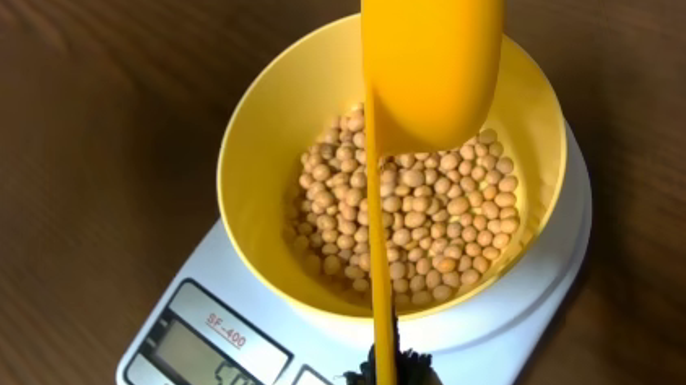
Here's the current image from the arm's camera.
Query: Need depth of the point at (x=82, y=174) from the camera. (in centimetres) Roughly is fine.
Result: 32 cm
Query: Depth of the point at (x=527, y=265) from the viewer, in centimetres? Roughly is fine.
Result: 19 cm
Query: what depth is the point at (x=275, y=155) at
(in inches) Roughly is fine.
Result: 8 in
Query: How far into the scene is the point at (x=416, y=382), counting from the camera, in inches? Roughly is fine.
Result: 3 in
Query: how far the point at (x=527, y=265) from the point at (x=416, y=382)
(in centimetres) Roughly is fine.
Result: 12 cm
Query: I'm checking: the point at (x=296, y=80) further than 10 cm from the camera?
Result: yes
